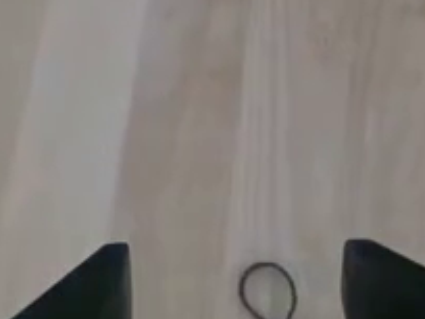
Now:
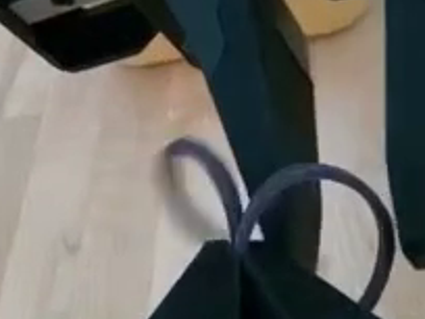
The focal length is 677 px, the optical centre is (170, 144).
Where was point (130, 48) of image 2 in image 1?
moved
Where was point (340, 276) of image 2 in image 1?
out of view
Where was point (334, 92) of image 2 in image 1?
out of view
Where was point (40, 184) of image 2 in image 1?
out of view
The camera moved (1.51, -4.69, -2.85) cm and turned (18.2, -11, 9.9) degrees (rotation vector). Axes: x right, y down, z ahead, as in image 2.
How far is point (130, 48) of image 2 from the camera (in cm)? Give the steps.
Match in image 1: it moved, so can't triangulate
Depth by eye ≈ 20.1 cm
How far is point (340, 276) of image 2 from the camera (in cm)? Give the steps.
Match in image 1: out of view, so can't triangulate
Depth by eye ≈ 33.3 cm
